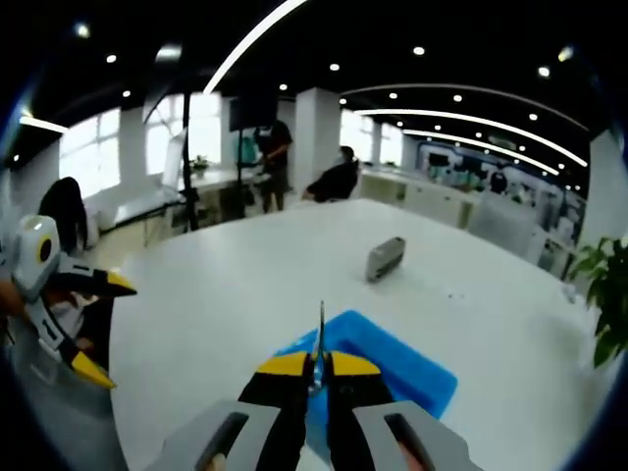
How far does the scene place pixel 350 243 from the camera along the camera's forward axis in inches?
22.57

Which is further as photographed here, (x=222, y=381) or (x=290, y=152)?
(x=290, y=152)

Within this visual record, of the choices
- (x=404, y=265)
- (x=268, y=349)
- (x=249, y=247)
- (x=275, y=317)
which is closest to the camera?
(x=268, y=349)

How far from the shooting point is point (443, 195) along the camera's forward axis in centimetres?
208.2

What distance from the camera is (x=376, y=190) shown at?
3.38 meters

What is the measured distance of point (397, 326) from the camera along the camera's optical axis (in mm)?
300

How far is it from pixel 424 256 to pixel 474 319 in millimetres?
256

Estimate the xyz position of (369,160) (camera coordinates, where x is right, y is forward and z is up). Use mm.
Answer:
(1514, 5457, 2552)

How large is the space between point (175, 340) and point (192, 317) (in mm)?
56

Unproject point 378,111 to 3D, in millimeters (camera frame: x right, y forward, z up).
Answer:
(1489, 4065, 3340)

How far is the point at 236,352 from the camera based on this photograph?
0.791ft

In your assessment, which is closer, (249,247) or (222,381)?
(222,381)

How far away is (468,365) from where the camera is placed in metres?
0.21

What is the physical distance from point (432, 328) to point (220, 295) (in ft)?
1.24

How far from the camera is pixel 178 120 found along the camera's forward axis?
2.62 meters

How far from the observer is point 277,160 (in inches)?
87.48

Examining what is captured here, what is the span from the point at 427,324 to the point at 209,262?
47.7 centimetres
